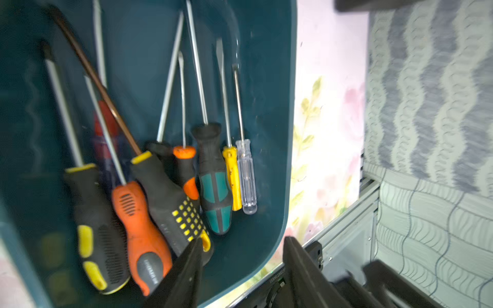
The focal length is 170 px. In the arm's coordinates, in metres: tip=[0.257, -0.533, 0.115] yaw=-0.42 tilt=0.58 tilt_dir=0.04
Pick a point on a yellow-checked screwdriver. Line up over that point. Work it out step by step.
Yellow-checked screwdriver: at (173, 202)
Spot straight below the gripper: (202, 191)
Offset right in the image ≈ -0.027 m
Offset up in the image ≈ 0.004 m
Image right, in the arm's axes = (cos(yaw), sin(yaw)) = (cos(-0.42), sin(-0.42)) = (0.913, -0.408)
Image up, in the arm's axes = (-sin(yaw), cos(yaw)) = (0.408, 0.913)
Move = offset right × image right + offset up × image up = -0.027 × (0.913, -0.408) + 0.004 × (0.408, 0.913) = (-0.023, 0.015) m
Goal = tip + move = (0.257, -0.533) + (-0.023, 0.015) = (0.234, -0.518) m
Distance to move = √((-0.023)² + 0.015²) = 0.027 m
Lined up before moving (within 0.02 m)? 0.027 ≥ 0.02, so no
